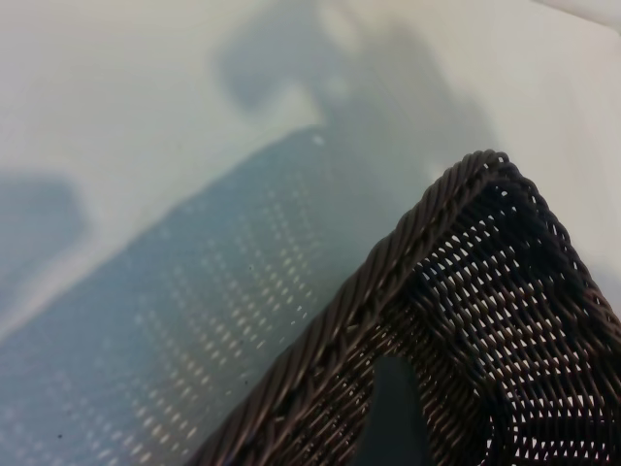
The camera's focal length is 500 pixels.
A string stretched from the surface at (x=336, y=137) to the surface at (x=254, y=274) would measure 0.084 metres.
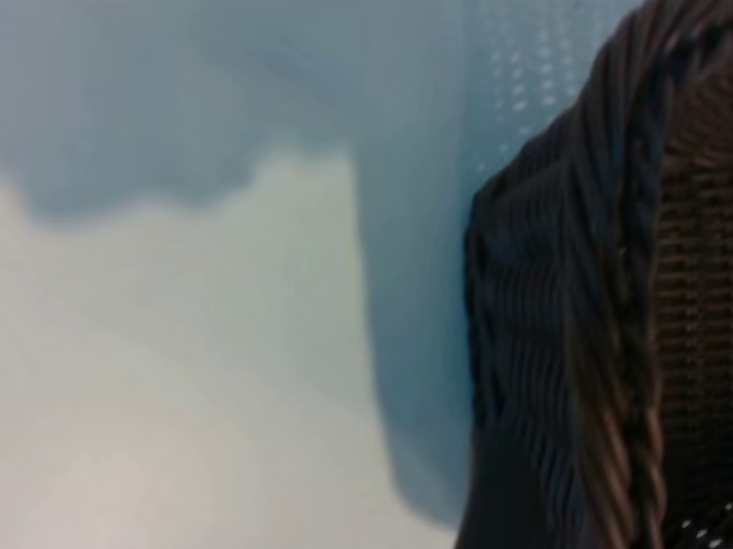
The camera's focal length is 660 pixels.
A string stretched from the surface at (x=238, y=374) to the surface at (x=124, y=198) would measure 0.061 metres.
